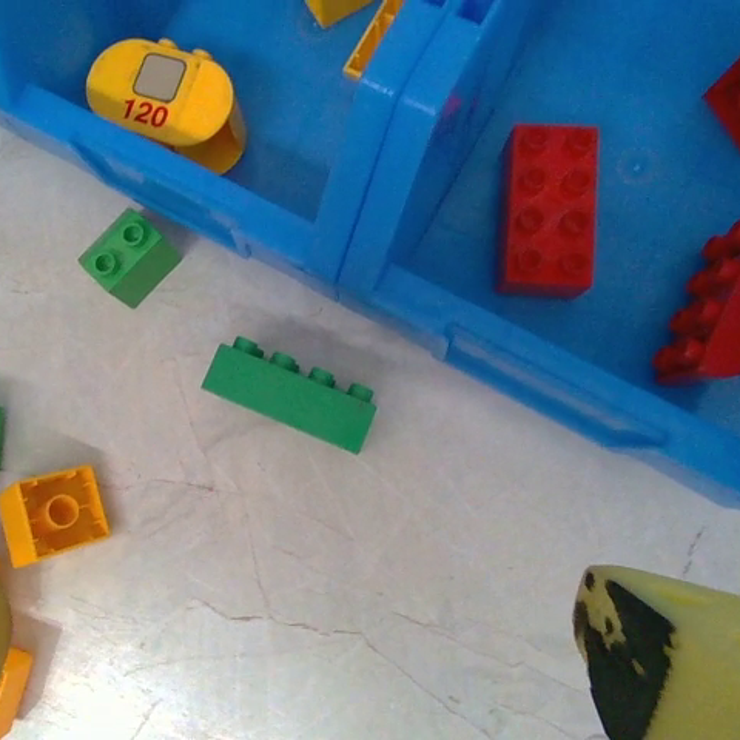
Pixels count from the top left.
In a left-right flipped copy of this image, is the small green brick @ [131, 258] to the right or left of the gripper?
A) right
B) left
A) right
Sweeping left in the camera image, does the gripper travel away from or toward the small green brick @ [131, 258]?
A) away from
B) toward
B) toward
